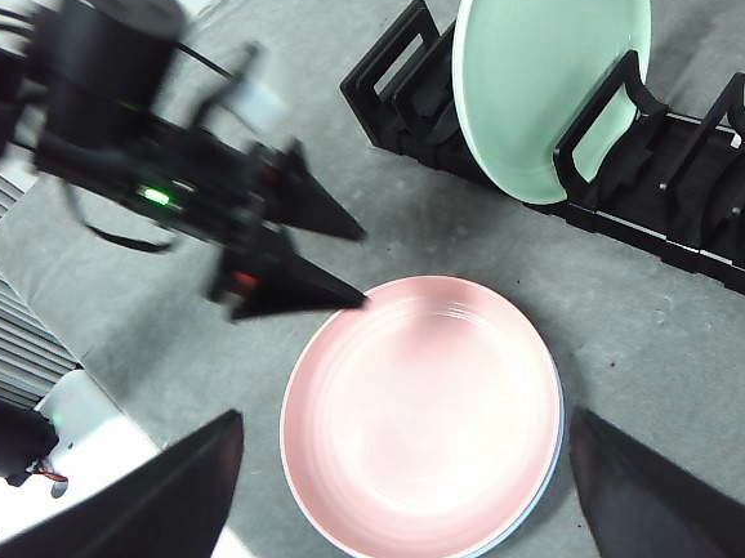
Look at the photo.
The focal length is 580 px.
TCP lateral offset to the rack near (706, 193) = right by 21 cm
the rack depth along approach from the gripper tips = 30 cm
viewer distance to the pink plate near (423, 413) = 42 cm
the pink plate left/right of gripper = right
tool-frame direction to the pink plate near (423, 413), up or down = down
